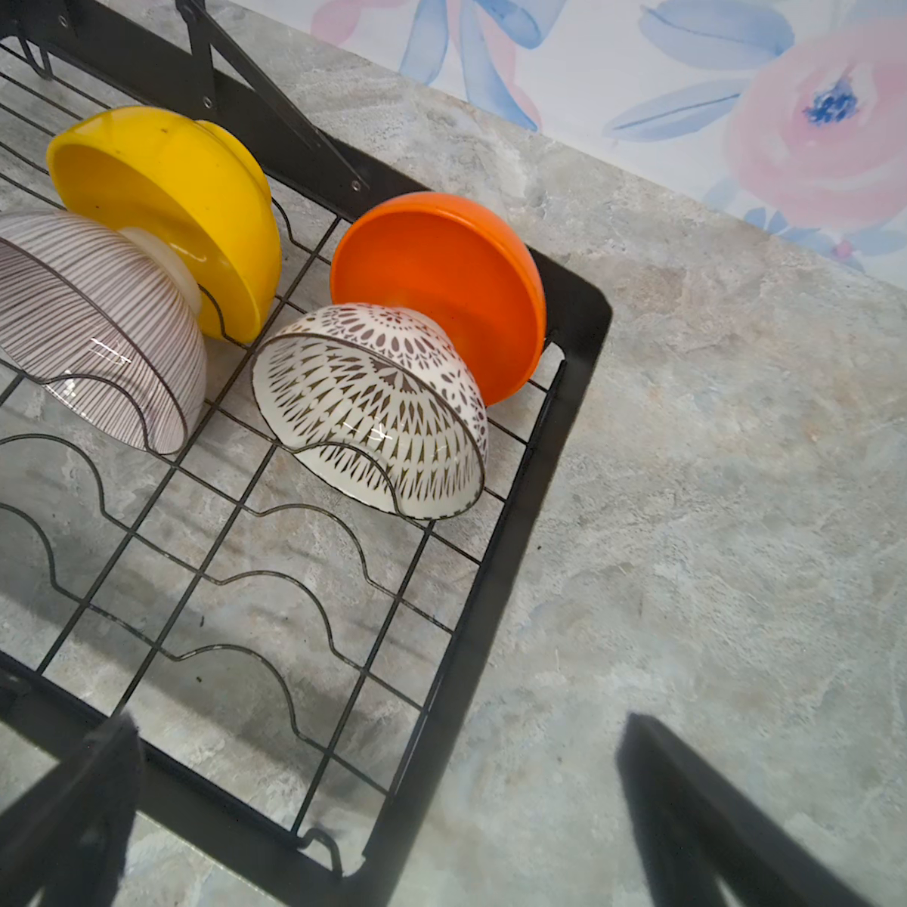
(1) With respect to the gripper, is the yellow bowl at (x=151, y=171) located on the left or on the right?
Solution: Left
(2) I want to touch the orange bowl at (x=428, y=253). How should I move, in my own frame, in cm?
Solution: Right by 2.5 centimeters, then up by 6.0 centimeters, then forward by 19.0 centimeters
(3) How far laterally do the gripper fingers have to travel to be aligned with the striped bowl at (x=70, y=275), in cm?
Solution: Left by 10.5 centimeters
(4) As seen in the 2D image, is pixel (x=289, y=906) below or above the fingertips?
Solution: Below
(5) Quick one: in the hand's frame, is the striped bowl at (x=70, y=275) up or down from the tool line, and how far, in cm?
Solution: Up by 6.1 centimeters
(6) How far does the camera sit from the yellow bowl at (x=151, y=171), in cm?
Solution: Approx. 19.6 centimeters
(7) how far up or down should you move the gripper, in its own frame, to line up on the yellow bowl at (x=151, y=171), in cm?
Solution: Up by 9.1 centimeters
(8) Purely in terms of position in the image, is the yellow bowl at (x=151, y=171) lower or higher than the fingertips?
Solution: Higher
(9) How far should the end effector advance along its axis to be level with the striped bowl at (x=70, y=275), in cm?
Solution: Approx. 12.1 centimeters
